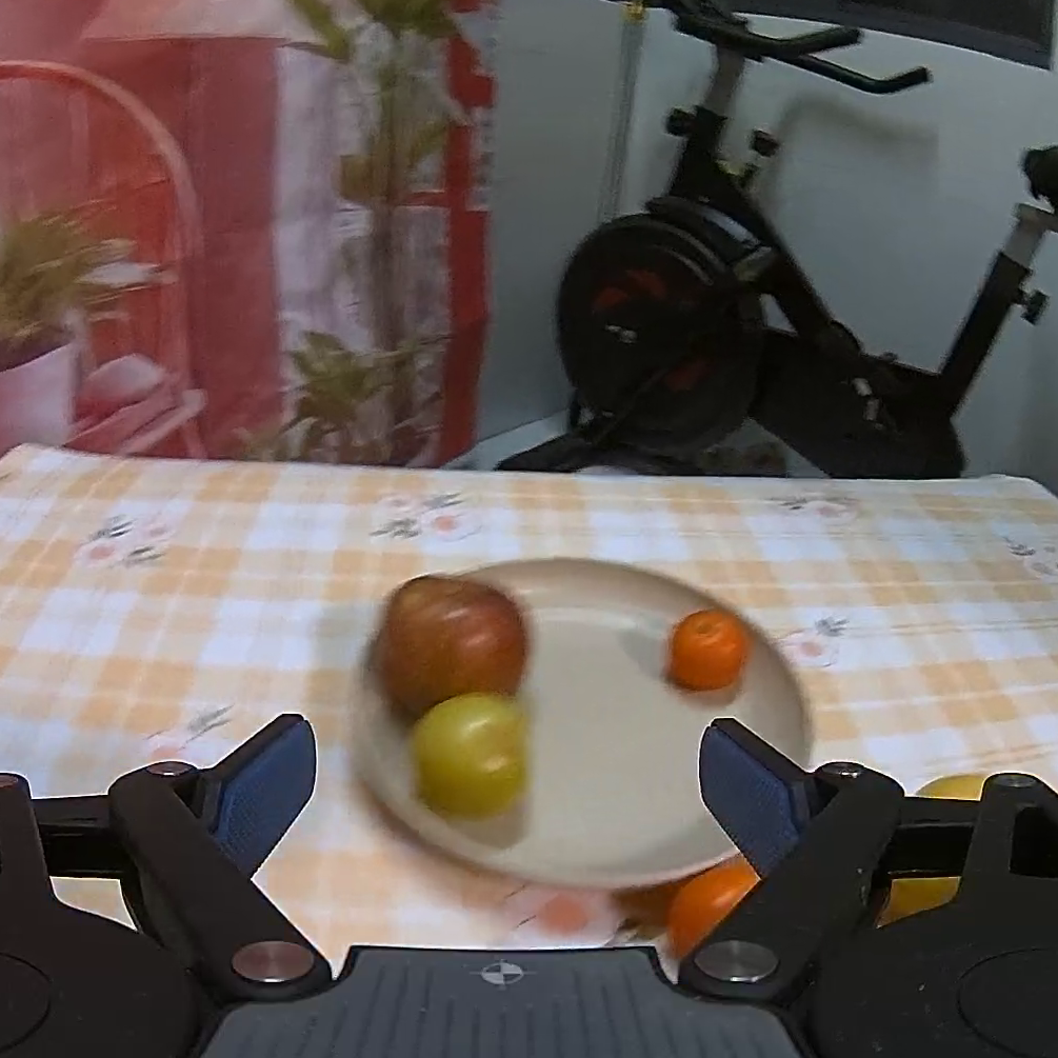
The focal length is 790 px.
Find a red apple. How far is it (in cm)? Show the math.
Position in the image: (453, 636)
Endpoints: (375, 658), (524, 621)
Span in the image = sqrt((524 - 375)**2 + (658 - 621)**2) = 154 px
Physical span ~ 6.3 cm
Distance from the camera = focal length * physical span / span in the image = 790 * 6.3 / 154 = 32.3 cm
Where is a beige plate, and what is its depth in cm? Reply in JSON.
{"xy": [611, 812], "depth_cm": 30.1}
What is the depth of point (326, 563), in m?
0.443
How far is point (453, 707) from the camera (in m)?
0.286
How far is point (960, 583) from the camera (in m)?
0.456
